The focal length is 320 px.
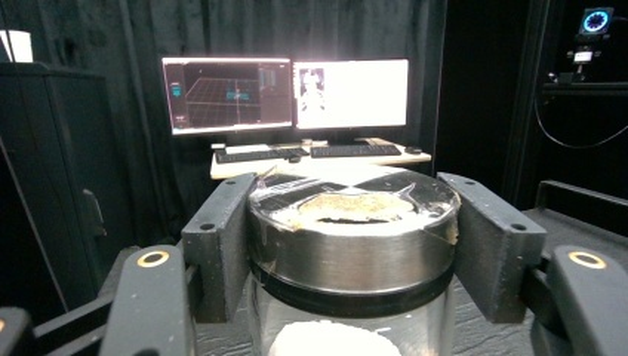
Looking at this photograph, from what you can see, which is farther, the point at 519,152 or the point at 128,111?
the point at 128,111

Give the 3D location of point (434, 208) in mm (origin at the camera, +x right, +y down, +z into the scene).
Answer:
(30, 7, 79)

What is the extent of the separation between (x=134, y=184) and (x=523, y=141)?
185.4 cm

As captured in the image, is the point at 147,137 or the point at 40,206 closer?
the point at 40,206

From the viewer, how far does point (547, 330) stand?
6.2cm

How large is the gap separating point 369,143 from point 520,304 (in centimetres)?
185.5

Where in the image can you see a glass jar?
[351, 252]

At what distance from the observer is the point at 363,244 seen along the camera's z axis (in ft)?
0.222

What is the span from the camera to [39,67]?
3.368ft

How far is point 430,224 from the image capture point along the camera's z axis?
2.85 inches

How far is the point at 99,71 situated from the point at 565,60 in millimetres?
1980

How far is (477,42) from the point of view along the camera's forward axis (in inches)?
44.11

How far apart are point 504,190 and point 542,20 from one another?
1.964ft

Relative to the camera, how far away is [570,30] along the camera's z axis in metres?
1.022

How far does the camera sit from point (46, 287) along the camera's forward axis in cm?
97.4

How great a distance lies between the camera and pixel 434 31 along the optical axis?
75.72 inches

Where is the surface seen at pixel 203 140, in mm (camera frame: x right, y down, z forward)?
(-603, -209, 1753)

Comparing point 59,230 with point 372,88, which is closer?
point 59,230
